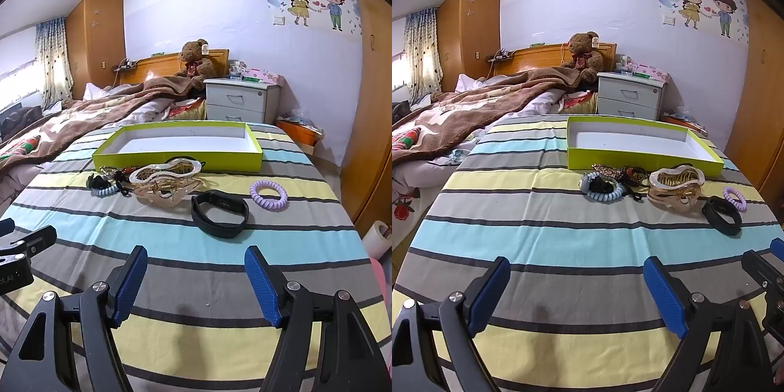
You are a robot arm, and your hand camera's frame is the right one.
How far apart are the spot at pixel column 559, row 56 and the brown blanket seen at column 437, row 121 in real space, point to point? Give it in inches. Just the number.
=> 48.4
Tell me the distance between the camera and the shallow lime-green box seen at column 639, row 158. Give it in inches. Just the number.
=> 9.8
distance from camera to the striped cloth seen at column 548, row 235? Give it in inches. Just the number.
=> 6.8
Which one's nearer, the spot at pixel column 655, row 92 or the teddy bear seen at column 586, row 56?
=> spot at pixel column 655, row 92
